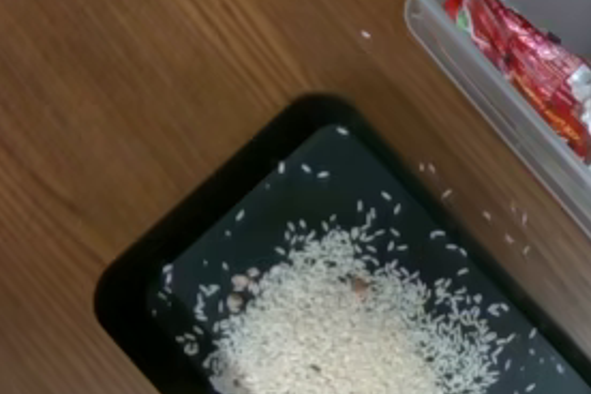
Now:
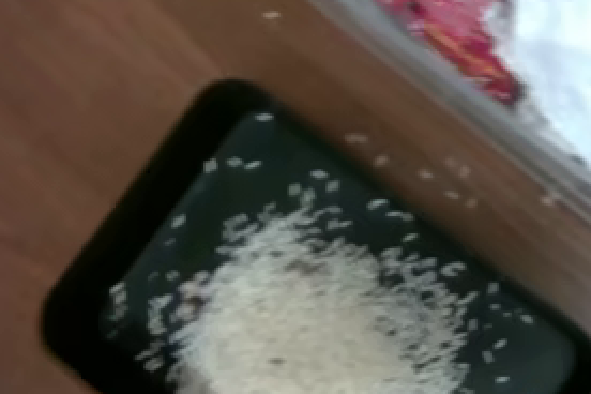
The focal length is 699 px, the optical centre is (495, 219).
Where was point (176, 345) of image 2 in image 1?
[219, 334]
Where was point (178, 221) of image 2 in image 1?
[240, 215]
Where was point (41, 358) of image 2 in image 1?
[81, 323]
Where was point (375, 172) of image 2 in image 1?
[441, 204]
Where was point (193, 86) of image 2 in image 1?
[278, 89]
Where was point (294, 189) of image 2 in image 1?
[360, 206]
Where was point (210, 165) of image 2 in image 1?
[281, 167]
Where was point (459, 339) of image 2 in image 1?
[492, 376]
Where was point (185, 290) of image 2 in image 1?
[236, 282]
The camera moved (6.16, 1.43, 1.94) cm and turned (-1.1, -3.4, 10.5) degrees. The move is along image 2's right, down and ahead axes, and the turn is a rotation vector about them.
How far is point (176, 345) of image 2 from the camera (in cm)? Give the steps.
Same point in image 1: (219, 334)
Lens distortion: small
Without the rotation = (219, 334) rotated by (1.1, 3.4, -10.5) degrees = (290, 362)
Shift in x = 290 - 176 = 114 px
Pixels from centre = 290 - 495 = -205 px
Depth = (focal length * move right - pixels from centre * move ahead) / shift = (699 * 6.16 - (-205) * 1.94) / 114 = (4305.84 - (-397.7)) / 114 = 4703.54 / 114 = 41.3 cm
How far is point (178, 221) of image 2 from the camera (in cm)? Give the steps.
Same point in image 1: (240, 215)
Lens distortion: small
Without the rotation = (240, 215) rotated by (1.1, 3.4, -10.5) degrees = (288, 244)
Shift in x = 288 - 178 = 110 px
Pixels from centre = 288 - 495 = -207 px
Depth = (focal length * move right - pixels from centre * move ahead) / shift = (699 * 6.16 - (-207) * 1.94) / 110 = (4305.84 - (-401.58)) / 110 = 4707.42 / 110 = 42.8 cm
